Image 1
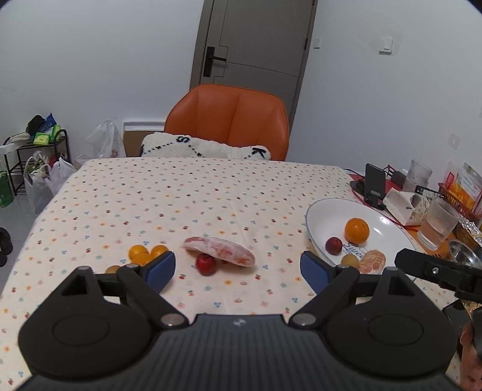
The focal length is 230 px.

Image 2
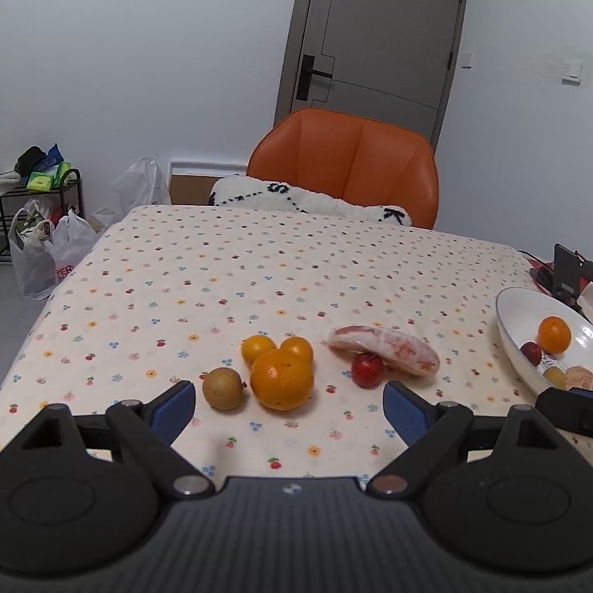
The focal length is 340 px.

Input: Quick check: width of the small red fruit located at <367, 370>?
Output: 2.5 cm
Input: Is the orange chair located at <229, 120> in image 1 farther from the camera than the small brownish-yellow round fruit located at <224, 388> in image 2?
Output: yes
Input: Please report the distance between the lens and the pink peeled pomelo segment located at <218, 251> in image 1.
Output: 23.5 cm
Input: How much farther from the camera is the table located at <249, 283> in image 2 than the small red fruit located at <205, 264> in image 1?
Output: 9.0 cm
